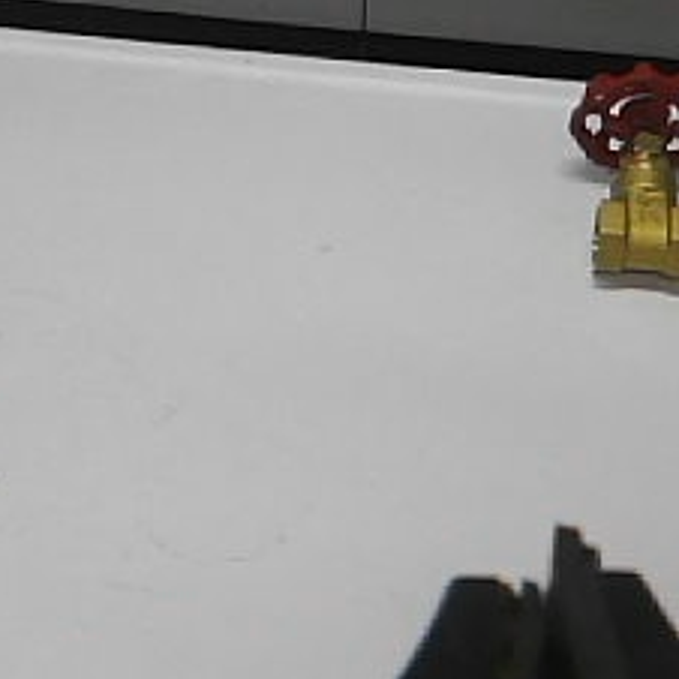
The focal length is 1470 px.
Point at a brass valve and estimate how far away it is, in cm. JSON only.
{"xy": [647, 121], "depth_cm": 51.2}
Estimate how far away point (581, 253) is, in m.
0.503
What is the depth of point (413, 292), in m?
0.480
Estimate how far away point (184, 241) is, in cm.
48.8
